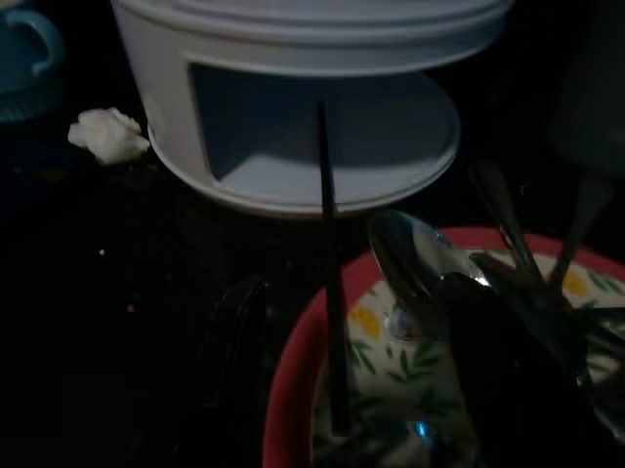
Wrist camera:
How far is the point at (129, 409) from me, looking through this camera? 16.4 cm.
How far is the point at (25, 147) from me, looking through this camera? 27.2 cm.
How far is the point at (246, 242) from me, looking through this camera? 22.7 cm.
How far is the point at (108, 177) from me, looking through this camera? 25.7 cm.
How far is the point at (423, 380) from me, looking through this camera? 15.8 cm.
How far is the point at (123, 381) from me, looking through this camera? 17.2 cm.
